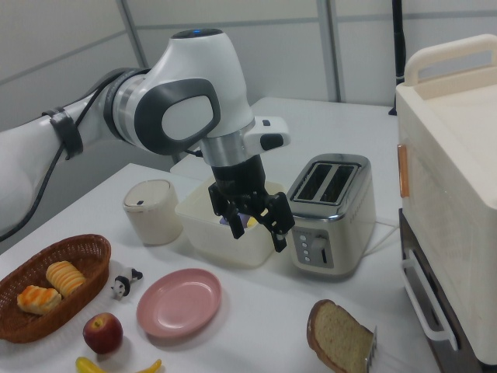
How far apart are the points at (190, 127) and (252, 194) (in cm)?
17.0
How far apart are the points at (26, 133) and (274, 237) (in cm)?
37.2
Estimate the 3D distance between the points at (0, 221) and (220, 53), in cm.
31.5
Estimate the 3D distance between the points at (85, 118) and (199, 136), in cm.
15.7
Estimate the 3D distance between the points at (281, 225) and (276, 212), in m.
0.024
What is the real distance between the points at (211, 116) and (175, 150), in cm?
6.1
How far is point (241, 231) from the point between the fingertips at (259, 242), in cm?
4.3
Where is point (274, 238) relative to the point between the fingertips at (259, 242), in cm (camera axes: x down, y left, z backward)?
-1.2, -2.1, 5.1
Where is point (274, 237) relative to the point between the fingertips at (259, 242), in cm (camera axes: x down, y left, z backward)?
-1.3, -2.1, 5.3
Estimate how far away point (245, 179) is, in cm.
67.4
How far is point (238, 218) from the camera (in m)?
0.790
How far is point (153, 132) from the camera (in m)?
0.555
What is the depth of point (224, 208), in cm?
78.8
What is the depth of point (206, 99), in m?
0.574
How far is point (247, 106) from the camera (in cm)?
64.4
